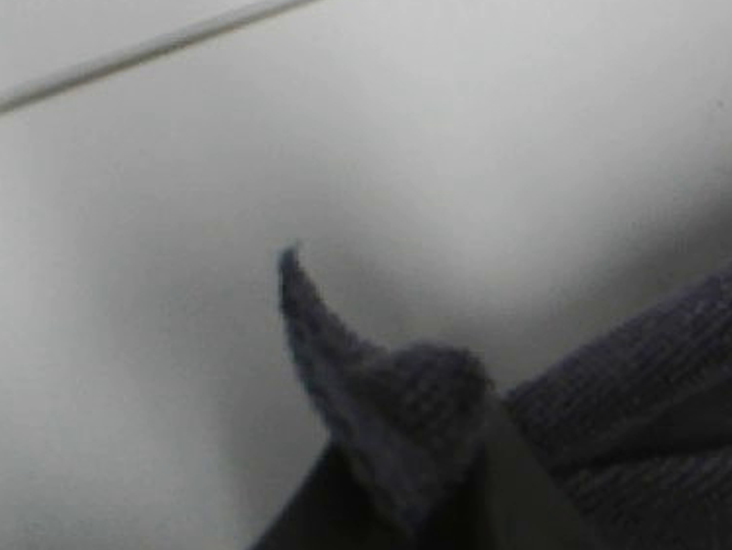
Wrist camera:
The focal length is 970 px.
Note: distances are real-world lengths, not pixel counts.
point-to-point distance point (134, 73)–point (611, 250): 0.111 metres.
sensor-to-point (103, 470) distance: 0.188 metres.
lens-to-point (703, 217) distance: 0.217 metres.
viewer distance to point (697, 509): 0.193 metres.
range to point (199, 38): 0.216 metres.
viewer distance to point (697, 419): 0.196 metres.
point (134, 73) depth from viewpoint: 0.209 metres.
